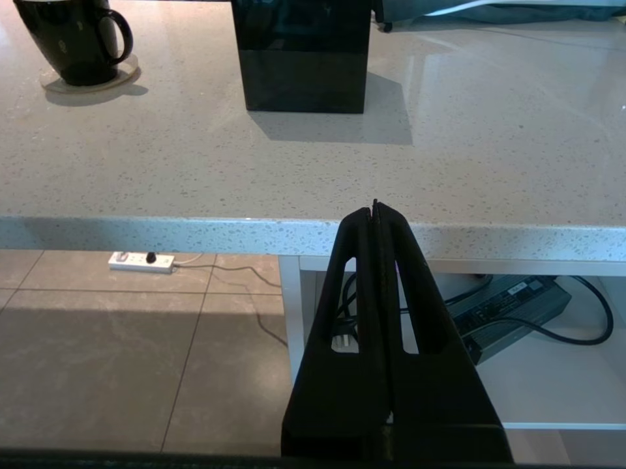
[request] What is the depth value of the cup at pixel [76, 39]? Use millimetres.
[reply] approx. 477 millimetres
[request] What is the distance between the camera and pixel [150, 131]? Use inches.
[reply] approx. 16.9 inches
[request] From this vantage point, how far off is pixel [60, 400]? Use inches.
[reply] approx. 44.7 inches
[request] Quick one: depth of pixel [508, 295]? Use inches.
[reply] approx. 27.0 inches
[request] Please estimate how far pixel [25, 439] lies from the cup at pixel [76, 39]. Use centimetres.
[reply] approx. 104.7 centimetres
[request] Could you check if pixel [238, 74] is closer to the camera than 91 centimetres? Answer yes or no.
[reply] yes
